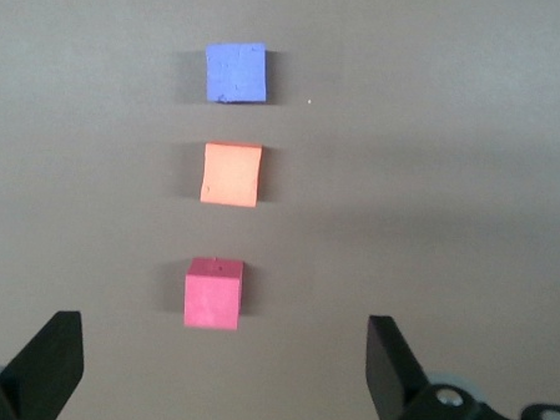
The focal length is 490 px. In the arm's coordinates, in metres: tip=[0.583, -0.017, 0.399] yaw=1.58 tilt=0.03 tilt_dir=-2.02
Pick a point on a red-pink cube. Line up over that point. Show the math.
Red-pink cube: pixel (215, 278)
Spot straight below the gripper: (255, 192)
Offset right in the picture ≈ -0.047 m
Offset up in the picture ≈ -0.095 m
Picture right, in the arm's axes = (cos(yaw), sin(yaw)) = (cos(1.58), sin(1.58)) = (-0.009, 1.000)
Picture up, in the arm's axes = (-sin(yaw), cos(yaw)) = (-1.000, -0.009)
Move = offset right · picture right + offset up · picture up = -0.047 · (-0.009, 1.000) + (-0.095) · (-1.000, -0.009) = (0.095, -0.046) m
New position = tip + move = (0.583, -0.017) + (0.095, -0.046) = (0.678, -0.063) m
Distance to move = √(0.095² + (-0.046)²) = 0.106 m
Lined up already (within 0.02 m)? 0.106 ≥ 0.02, so no
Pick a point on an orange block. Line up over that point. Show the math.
Orange block: pixel (231, 163)
Spot straight below the gripper: (255, 192)
Offset right in the picture ≈ -0.025 m
Offset up in the picture ≈ 0.031 m
Picture right, in the arm's axes = (cos(yaw), sin(yaw)) = (cos(1.58), sin(1.58)) = (-0.009, 1.000)
Picture up, in the arm's axes = (-sin(yaw), cos(yaw)) = (-1.000, -0.009)
Move = offset right · picture right + offset up · picture up = -0.025 · (-0.009, 1.000) + 0.031 · (-1.000, -0.009) = (-0.031, -0.025) m
New position = tip + move = (0.583, -0.017) + (-0.031, -0.025) = (0.552, -0.042) m
Distance to move = √((-0.031)² + (-0.025)²) = 0.040 m
Lined up already (within 0.02 m)? 0.040 ≥ 0.02, so no
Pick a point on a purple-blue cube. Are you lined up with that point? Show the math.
Purple-blue cube: pixel (236, 66)
Spot straight below the gripper: (255, 192)
Offset right in the picture ≈ -0.016 m
Offset up in the picture ≈ 0.132 m
Picture right, in the arm's axes = (cos(yaw), sin(yaw)) = (cos(1.58), sin(1.58)) = (-0.009, 1.000)
Picture up, in the arm's axes = (-sin(yaw), cos(yaw)) = (-1.000, -0.009)
Move = offset right · picture right + offset up · picture up = -0.016 · (-0.009, 1.000) + 0.132 · (-1.000, -0.009) = (-0.132, -0.017) m
New position = tip + move = (0.583, -0.017) + (-0.132, -0.017) = (0.451, -0.034) m
Distance to move = √((-0.132)² + (-0.017)²) = 0.133 m
Lined up (within 0.02 m)? 0.133 ≥ 0.02, so no
